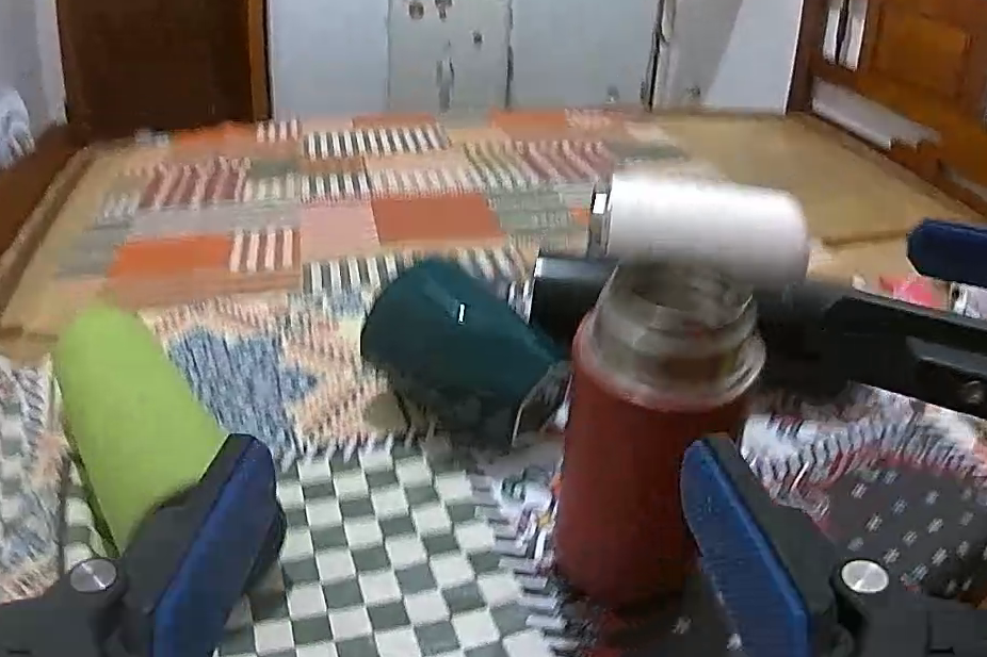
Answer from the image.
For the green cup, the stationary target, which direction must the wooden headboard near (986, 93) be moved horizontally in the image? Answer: Left.
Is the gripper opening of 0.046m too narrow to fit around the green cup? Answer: Yes.
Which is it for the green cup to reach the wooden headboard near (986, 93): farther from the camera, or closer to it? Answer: Farther.
